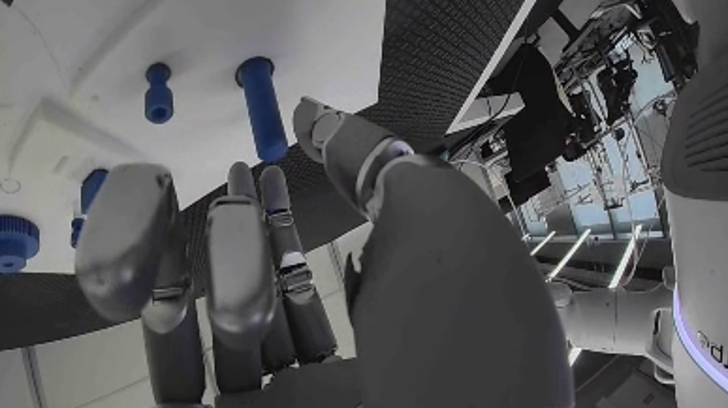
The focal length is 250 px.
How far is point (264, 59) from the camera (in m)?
0.124
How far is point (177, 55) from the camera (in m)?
0.094
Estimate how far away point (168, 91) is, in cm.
9.3
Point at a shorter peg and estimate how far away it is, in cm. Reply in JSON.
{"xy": [157, 91], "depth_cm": 8.8}
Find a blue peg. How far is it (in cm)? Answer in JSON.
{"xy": [260, 108], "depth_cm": 11.8}
